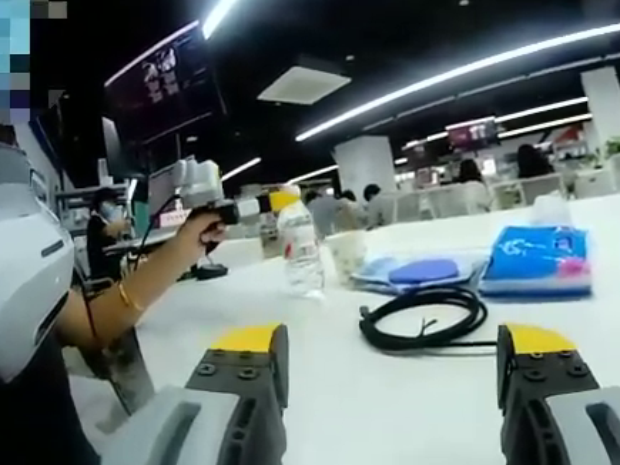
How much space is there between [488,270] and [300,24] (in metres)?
3.213

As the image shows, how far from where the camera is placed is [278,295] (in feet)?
1.836

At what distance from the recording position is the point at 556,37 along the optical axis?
231.4 cm

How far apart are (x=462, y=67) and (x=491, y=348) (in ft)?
14.334

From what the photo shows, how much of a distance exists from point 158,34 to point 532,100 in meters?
5.483

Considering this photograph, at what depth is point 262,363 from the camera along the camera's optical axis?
9.3cm

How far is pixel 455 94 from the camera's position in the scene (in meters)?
4.216

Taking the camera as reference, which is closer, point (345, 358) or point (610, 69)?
point (345, 358)

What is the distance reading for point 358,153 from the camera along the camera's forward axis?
506.4 cm

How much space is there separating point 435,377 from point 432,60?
4265 mm

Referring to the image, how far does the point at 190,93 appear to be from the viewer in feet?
3.092

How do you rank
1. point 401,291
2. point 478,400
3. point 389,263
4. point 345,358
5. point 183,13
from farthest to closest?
point 183,13 → point 389,263 → point 401,291 → point 345,358 → point 478,400

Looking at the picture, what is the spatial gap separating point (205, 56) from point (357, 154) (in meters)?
4.443

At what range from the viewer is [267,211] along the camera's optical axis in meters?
0.460

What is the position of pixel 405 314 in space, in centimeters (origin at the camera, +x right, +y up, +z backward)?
(10.8, -9.9, -33.7)

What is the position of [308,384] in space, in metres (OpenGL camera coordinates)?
(-0.008, -0.127, -0.232)

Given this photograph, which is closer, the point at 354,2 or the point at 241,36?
the point at 354,2

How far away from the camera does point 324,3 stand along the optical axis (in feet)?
7.538

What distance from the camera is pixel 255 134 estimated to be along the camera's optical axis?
552.2 centimetres

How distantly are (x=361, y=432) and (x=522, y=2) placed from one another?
3.757 meters

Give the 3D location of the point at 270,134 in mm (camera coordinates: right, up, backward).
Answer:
(-805, 1795, -5478)

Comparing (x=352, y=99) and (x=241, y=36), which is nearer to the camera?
(x=241, y=36)

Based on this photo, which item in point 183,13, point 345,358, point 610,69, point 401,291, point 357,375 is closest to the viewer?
point 357,375
